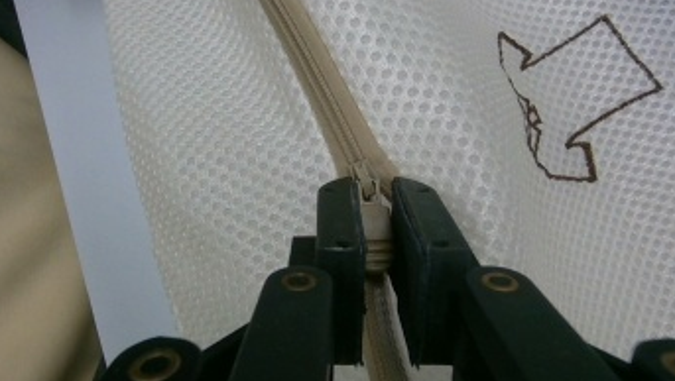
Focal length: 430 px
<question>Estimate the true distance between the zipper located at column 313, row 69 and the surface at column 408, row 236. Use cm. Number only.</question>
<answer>5.7</answer>
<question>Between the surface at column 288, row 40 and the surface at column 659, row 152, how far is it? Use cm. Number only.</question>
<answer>13.6</answer>
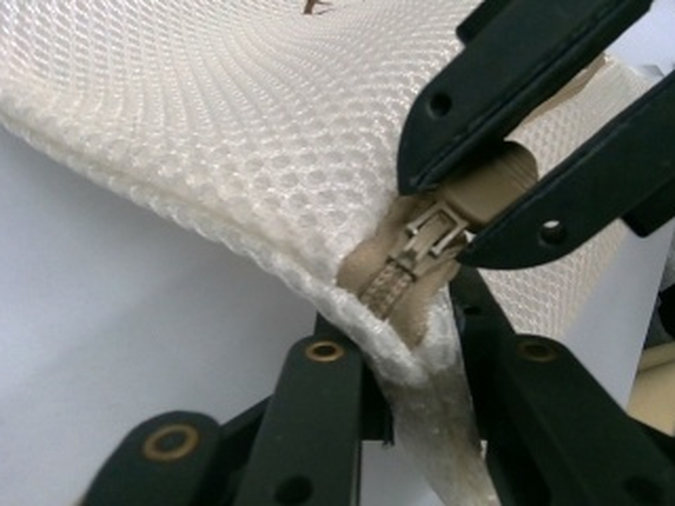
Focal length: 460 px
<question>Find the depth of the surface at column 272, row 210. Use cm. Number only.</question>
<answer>7.2</answer>
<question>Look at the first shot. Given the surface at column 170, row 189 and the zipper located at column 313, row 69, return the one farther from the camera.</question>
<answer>surface at column 170, row 189</answer>
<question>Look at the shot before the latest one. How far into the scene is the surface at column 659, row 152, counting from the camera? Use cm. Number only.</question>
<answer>15.2</answer>
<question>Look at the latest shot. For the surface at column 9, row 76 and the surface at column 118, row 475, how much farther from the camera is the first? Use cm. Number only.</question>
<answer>5.2</answer>
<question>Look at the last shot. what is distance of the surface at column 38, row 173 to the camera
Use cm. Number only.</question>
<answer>11.6</answer>
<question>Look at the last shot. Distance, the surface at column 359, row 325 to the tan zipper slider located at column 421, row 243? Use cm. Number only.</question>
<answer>1.4</answer>
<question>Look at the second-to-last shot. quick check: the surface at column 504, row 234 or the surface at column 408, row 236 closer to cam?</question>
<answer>surface at column 408, row 236</answer>
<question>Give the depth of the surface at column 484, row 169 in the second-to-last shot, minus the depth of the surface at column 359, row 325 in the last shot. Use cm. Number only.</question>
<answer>5.3</answer>
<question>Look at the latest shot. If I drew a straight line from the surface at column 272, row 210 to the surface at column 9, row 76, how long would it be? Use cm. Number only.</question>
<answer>7.0</answer>
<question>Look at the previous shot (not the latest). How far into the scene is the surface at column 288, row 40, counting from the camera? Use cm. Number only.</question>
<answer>13.1</answer>
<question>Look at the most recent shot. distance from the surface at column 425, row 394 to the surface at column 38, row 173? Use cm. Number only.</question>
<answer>10.8</answer>
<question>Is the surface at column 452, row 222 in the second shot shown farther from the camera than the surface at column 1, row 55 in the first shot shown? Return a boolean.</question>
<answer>false</answer>
